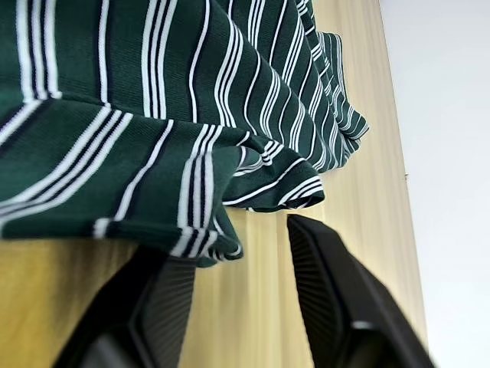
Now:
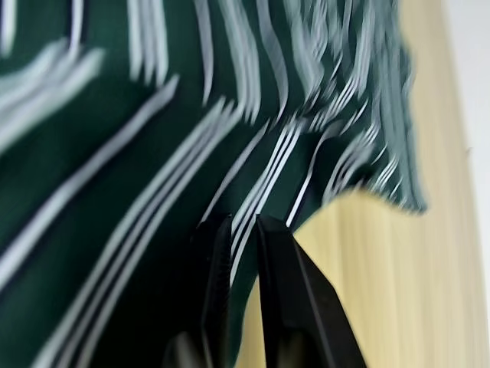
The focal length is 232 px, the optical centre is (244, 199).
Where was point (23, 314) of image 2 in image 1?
on the gripper
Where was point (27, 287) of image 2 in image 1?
on the gripper
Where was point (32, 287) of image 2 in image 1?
on the gripper
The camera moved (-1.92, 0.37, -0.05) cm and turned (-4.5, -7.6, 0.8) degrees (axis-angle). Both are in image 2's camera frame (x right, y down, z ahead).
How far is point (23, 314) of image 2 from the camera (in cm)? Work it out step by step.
Match in image 1: it moves with the camera, so can't triangulate
Depth ~ 6.5 cm
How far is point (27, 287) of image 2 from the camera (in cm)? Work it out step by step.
Match in image 1: it moves with the camera, so can't triangulate
Depth ~ 6.6 cm
